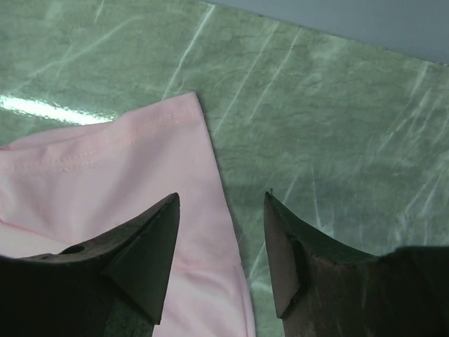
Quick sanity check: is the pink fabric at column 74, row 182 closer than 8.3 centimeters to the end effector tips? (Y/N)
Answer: N
